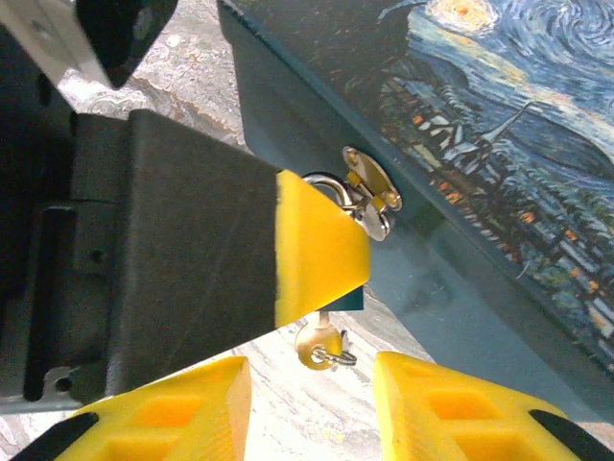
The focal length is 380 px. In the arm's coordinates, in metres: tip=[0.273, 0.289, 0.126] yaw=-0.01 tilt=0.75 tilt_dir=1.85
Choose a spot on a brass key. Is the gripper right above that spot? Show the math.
Brass key: at (319, 343)
Spot straight below the gripper: (327, 367)
Error right in the image ≈ -0.002 m
Error up in the image ≈ 0.007 m
Image right, in the arm's axes = (cos(yaw), sin(yaw)) = (cos(-0.01), sin(-0.01)) = (1.000, -0.010)
Image up, in the arm's axes = (-sin(yaw), cos(yaw)) = (0.010, 1.000)
Move = error right × image right + error up × image up = -0.002 × (1.000, -0.010) + 0.007 × (0.010, 1.000) = (-0.002, 0.007) m
Goal = tip + move = (0.273, 0.289) + (-0.002, 0.007) = (0.271, 0.296) m
Distance to move = √((-0.002)² + 0.007²) = 0.007 m
Lined up (within 0.02 m)? 0.007 < 0.02, so yes
